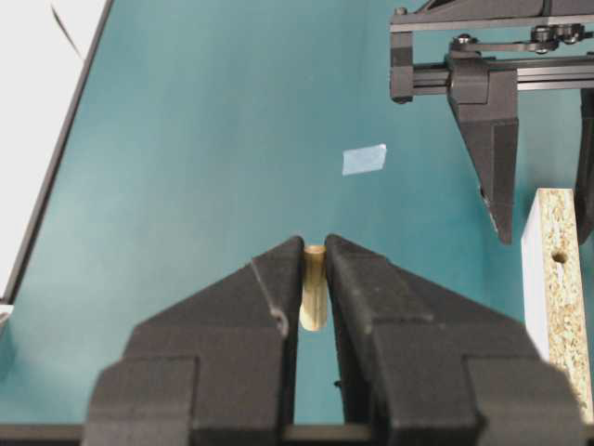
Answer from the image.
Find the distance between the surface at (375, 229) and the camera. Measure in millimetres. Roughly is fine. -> 359 millimeters
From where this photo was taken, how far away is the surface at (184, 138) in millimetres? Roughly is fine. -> 440 millimeters
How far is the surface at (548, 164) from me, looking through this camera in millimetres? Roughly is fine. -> 364 millimeters
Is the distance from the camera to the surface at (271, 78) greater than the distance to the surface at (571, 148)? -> Yes
